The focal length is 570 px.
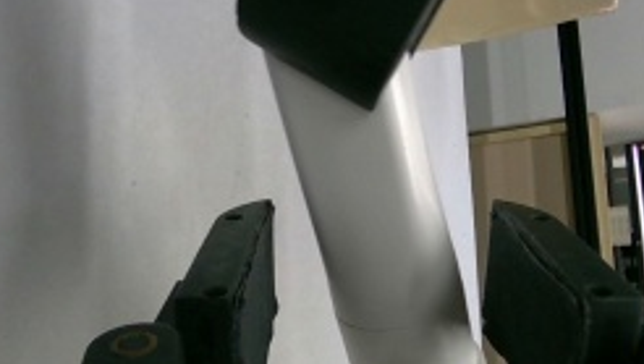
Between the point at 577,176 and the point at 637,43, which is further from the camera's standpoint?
the point at 637,43

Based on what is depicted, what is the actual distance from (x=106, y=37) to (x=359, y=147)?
0.250ft

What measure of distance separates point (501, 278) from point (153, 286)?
0.257 feet

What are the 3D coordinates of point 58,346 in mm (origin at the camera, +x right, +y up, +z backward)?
(-48, -30, -104)

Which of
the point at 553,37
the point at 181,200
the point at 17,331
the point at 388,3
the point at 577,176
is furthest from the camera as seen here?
the point at 553,37

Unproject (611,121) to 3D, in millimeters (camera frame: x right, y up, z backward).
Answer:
(766, 158, -1493)

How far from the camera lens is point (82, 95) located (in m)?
0.12

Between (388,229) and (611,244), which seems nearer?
(388,229)

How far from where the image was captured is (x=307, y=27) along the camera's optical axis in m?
0.07

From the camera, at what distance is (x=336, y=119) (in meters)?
0.07

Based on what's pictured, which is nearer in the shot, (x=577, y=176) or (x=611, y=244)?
(x=577, y=176)

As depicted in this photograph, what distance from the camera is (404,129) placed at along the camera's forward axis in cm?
7.6

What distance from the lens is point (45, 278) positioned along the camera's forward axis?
0.339 ft

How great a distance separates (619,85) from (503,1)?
133.7 cm

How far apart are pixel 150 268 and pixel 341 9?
8.1 cm

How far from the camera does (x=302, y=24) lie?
0.240 feet

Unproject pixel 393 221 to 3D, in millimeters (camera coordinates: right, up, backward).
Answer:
(10, -6, -81)

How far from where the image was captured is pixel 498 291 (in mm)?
86

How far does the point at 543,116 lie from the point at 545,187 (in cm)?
17.5

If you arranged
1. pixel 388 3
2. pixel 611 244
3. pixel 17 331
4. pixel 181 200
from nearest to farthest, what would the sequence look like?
pixel 388 3, pixel 17 331, pixel 181 200, pixel 611 244

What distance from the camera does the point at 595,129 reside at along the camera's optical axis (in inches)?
51.12

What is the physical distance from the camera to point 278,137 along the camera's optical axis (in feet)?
0.62

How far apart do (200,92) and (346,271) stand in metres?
0.08
